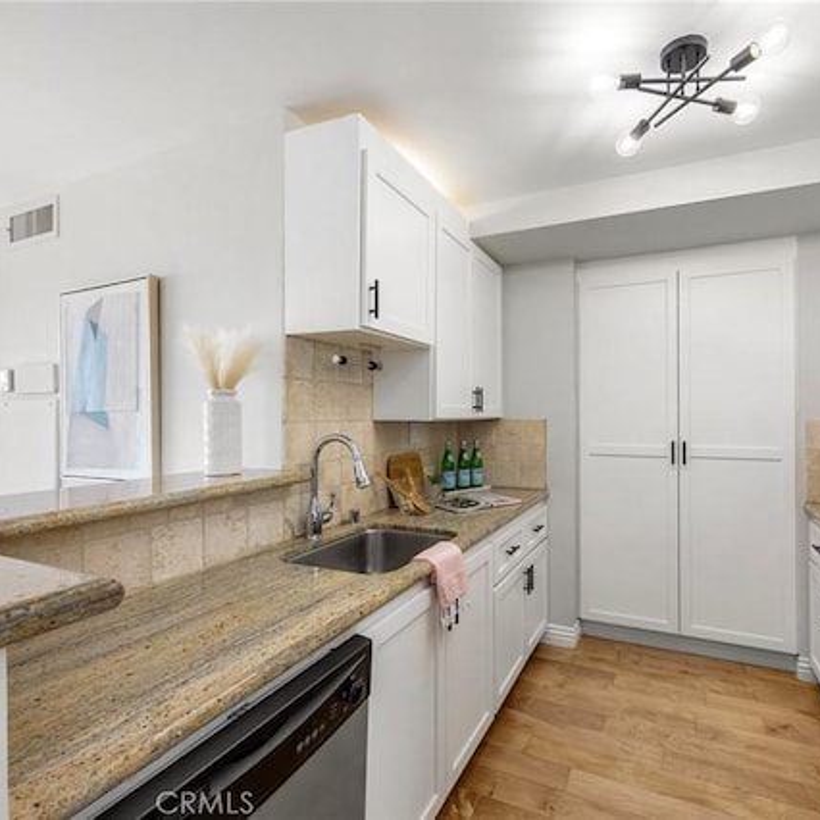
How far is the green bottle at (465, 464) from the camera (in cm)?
279.5
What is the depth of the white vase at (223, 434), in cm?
156.9
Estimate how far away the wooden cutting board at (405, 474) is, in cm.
244.7
